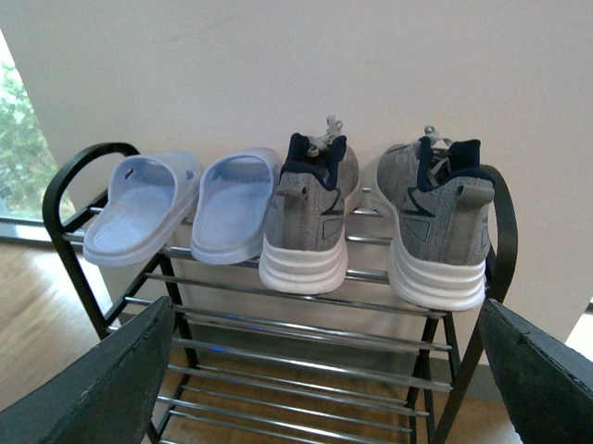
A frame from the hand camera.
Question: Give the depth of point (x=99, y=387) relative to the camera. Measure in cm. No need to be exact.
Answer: 7

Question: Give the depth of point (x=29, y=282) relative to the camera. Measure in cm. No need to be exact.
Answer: 110

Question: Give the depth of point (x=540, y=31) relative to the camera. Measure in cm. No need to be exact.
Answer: 43

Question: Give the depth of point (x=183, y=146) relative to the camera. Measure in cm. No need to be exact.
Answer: 59

